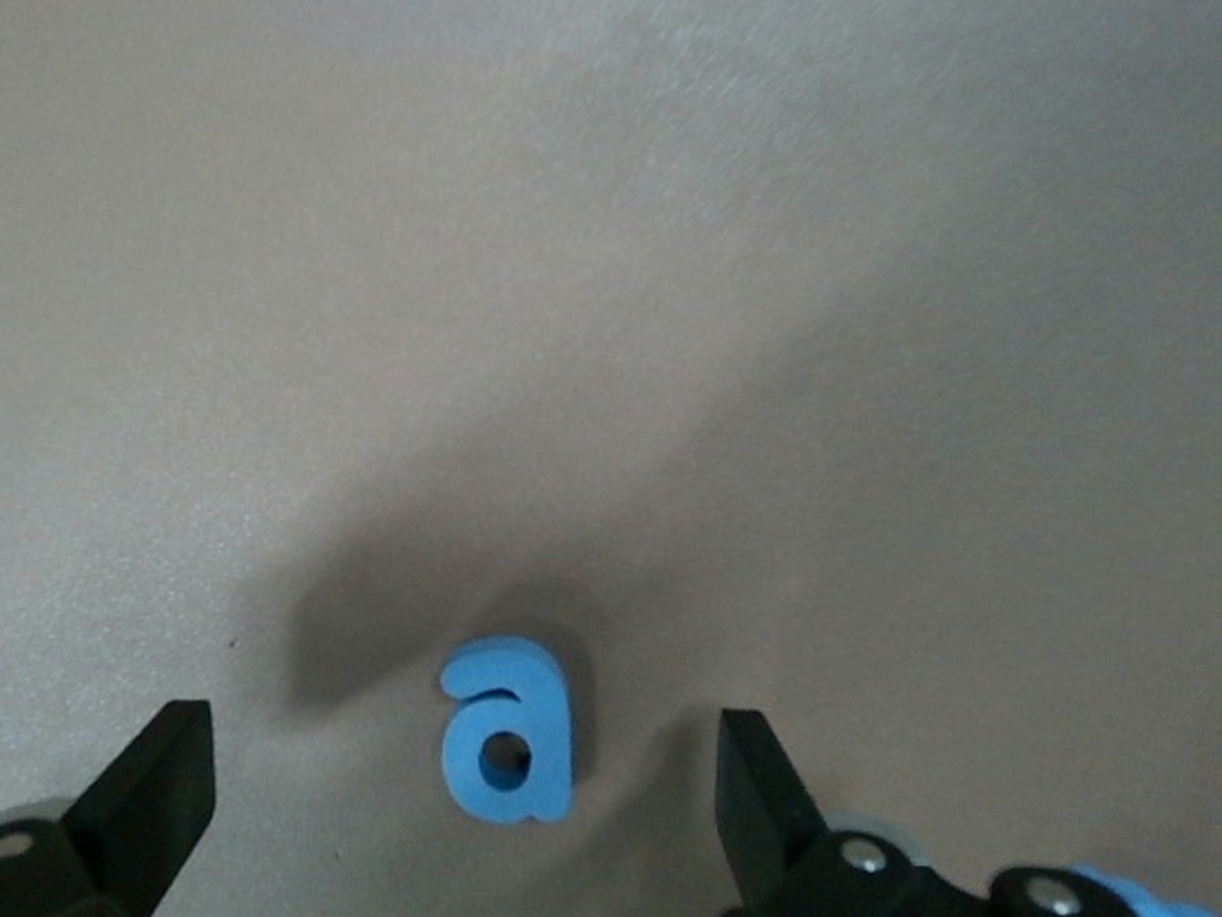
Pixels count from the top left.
Give me the depth of the small blue foam letter. Use centimeters.
=> 15.6 cm
Width across the small blue foam letter, please. Use centimeters.
=> 2.2 cm
What's the end-to-end length of the small blue foam letter (centimeters)?
=> 3.4 cm
